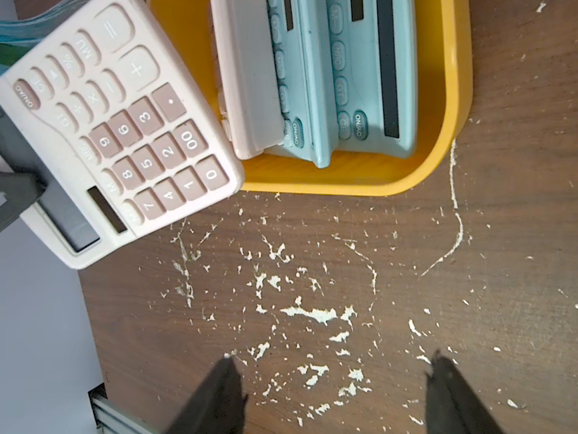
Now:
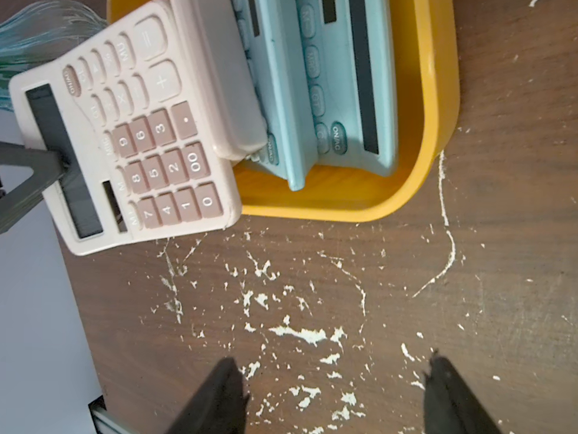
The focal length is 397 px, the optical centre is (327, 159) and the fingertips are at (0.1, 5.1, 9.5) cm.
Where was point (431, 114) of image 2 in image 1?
[452, 103]
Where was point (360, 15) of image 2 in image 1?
[387, 14]
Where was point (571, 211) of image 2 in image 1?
[569, 194]
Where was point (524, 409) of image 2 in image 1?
[521, 377]
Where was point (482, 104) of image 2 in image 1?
[492, 98]
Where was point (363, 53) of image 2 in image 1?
[388, 49]
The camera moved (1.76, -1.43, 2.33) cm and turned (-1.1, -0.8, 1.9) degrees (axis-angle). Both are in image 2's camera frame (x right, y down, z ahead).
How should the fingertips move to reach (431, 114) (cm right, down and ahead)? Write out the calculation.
In image 1: (452, 103)
Lens distortion: small
With the camera's turn undone = (452, 103) rotated by (1.1, 0.8, -1.9) degrees = (456, 91)
Shift in x = 456 - 431 = 25 px
Pixels from centre = 456 - 327 = 129 px
Depth = (focal length × move right - pixels from centre × move ahead) / shift = (397 × 1.76 - 129 × 2.33) / 25 = (698.72 - 300.57) / 25 = 398.15 / 25 = 15.9 cm
Right of the camera = (x - centre x) × depth / focal length = (431 - 327) × 15.9 / 397 = 4.2 cm
Down from the camera = (y - centre y) × depth / focal length = (114 - 159) × 15.9 / 397 = -1.8 cm
From the fingertips = (right, down, depth) - fingertips = (4.2, -1.8, 15.9) - (0.1, 5.1, 9.5) = (4.1, -6.9, 6.4) cm
If I closed now, would that point be between the fingertips? no
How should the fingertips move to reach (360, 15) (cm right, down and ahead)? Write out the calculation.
In image 1: (387, 14)
Lens distortion: small
With the camera's turn undone = (387, 14) rotated by (1.1, 0.8, -1.9) degrees = (388, 3)
Shift in x = 388 - 360 = 28 px
Pixels from centre = 388 - 327 = 61 px
Depth = (focal length × move right - pixels from centre × move ahead) / shift = (397 × 1.76 - 61 × 2.33) / 28 = (698.72 - 142.13) / 28 = 556.59 / 28 = 19.9 cm
Right of the camera ≈ 1.6 cm
Down from the camera ≈ -6.8 cm
From the fingertips = (right, down, depth) - fingertips = (1.6, -6.8, 19.9) - (0.1, 5.1, 9.5) = (1.5, -11.9, 10.4) cm
If I closed now, would that point be between the fingertips? no
